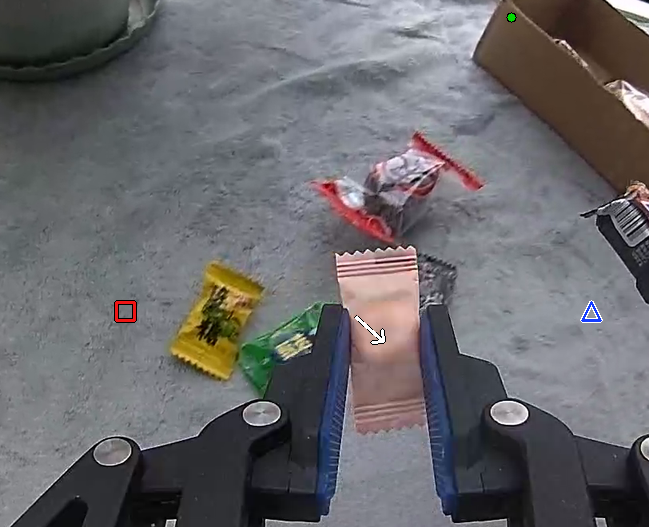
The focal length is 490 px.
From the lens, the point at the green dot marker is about 31.1 cm away.
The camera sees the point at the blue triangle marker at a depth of 25.8 cm.
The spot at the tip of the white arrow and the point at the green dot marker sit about 29.8 cm from each other.
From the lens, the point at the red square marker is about 20.9 cm away.
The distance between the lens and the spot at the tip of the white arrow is 12.7 cm.
